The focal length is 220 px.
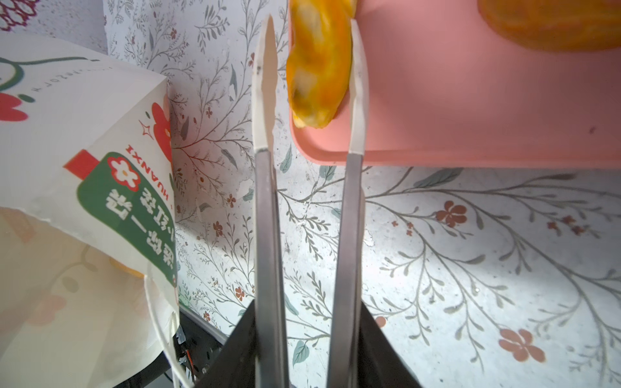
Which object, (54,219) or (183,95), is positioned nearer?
(54,219)

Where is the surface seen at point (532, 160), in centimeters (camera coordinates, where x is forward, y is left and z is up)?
(10.3, -10.6, 1.3)

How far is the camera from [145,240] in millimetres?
159

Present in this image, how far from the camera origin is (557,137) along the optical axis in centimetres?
10.4

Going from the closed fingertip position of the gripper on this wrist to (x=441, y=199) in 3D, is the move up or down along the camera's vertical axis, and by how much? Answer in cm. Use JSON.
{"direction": "up", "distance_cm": 4.4}

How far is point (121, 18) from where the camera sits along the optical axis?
0.379 meters

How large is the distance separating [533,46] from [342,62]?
0.090 metres

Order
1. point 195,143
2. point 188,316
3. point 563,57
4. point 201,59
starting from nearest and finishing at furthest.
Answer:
point 563,57 → point 201,59 → point 195,143 → point 188,316

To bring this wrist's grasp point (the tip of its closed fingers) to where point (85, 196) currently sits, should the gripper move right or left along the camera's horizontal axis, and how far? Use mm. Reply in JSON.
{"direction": "left", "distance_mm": 129}

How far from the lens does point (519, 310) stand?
0.119 meters

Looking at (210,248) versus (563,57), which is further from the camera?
(210,248)

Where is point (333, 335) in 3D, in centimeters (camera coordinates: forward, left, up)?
(7.0, -0.8, -4.4)

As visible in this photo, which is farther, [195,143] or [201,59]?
[195,143]

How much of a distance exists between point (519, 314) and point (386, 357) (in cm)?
11.1

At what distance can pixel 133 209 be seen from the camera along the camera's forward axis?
0.514ft

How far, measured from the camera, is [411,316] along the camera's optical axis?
0.151 metres

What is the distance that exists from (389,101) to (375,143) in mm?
27

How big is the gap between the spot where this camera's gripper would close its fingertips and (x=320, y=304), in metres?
0.110

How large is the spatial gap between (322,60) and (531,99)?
0.108m

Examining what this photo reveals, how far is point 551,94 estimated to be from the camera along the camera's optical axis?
10.3 cm

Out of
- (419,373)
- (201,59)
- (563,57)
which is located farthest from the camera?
(201,59)

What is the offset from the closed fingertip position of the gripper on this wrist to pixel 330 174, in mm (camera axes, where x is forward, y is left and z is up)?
(83, -19, 61)

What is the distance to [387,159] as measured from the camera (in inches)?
5.60

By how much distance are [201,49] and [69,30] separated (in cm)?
41.8

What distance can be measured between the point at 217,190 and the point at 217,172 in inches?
0.85

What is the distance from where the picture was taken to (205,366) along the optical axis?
295 millimetres

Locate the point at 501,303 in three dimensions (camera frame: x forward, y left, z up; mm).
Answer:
(123, -109, -61)
